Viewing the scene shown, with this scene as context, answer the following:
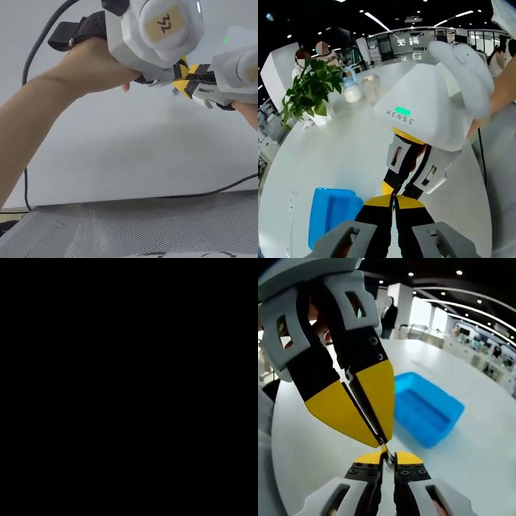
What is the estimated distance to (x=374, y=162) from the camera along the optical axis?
11.60 inches

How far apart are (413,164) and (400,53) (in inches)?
224.84

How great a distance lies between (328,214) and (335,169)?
145mm

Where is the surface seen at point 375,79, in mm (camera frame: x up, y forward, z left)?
(204, 432, 49)

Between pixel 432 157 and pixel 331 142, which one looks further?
pixel 331 142

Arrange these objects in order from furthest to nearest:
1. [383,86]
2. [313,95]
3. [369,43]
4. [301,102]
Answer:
[369,43], [383,86], [301,102], [313,95]

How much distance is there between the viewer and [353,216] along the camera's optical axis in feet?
0.549

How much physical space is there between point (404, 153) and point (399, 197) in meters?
0.054

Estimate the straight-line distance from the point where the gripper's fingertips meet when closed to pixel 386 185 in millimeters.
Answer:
42

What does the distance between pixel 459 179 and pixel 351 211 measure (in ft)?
0.788

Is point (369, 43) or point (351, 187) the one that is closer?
point (351, 187)

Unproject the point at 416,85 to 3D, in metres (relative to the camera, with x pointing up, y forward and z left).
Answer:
(0.030, 0.071, -0.020)

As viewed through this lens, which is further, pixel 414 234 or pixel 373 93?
pixel 373 93

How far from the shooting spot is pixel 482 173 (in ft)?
0.584

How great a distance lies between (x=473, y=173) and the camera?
188mm

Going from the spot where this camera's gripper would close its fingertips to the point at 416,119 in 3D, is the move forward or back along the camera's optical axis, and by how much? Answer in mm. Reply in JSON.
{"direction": "back", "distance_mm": 41}

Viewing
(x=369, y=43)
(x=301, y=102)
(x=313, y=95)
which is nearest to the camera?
(x=313, y=95)

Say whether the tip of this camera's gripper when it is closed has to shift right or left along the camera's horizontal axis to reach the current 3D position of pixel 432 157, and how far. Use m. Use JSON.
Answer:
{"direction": "right", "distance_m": 0.041}

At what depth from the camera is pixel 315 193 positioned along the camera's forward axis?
0.204 metres

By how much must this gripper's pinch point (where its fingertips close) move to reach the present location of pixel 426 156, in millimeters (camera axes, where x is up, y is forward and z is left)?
(36, 12, -35)

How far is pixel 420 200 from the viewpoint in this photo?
19.2 cm

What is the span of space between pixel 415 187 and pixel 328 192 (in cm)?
22.4

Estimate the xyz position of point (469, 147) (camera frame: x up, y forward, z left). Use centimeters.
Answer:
(-4.6, 24.1, -21.7)

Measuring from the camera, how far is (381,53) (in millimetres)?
4516

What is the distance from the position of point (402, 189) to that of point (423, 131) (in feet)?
0.657

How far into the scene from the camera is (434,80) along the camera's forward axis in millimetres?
67

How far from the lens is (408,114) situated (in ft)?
0.234
